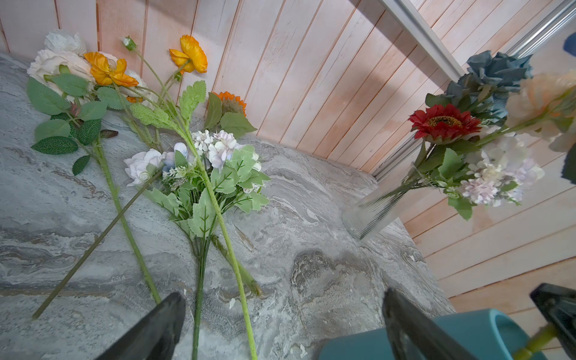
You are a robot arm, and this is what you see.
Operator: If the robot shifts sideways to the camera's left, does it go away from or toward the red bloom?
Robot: away from
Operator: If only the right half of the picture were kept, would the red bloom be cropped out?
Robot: no
